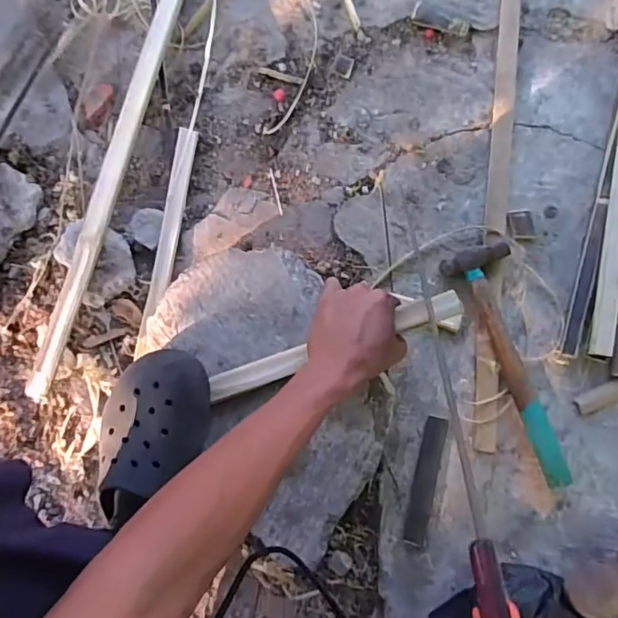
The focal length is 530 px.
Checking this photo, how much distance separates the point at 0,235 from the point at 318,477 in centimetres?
52.2

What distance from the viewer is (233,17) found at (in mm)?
747

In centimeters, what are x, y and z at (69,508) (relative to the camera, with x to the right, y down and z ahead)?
(-31.5, 26.2, 69.6)

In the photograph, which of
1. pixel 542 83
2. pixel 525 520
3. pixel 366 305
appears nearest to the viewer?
pixel 366 305

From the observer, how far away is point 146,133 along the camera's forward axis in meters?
0.724

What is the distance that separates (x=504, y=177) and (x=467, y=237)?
0.292 ft

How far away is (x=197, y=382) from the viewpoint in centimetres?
59.0

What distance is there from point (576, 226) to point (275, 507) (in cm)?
48.6

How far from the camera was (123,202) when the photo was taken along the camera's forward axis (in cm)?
72.2

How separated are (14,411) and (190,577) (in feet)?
1.649

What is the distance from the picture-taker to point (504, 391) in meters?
0.613

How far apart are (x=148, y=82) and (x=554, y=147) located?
0.527 metres

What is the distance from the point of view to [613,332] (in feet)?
1.942

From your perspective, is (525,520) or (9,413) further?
(9,413)

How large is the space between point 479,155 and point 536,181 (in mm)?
76

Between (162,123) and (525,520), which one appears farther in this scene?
(162,123)

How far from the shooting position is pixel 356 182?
0.681 m

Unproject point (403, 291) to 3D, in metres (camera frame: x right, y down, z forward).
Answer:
(0.115, -0.021, 0.648)

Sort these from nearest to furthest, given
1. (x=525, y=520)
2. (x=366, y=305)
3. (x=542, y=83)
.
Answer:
(x=366, y=305) < (x=525, y=520) < (x=542, y=83)

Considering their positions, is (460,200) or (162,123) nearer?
(460,200)

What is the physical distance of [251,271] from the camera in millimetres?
632

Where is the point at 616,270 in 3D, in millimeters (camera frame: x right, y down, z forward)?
(350, -43, 602)

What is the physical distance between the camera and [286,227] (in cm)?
68.9
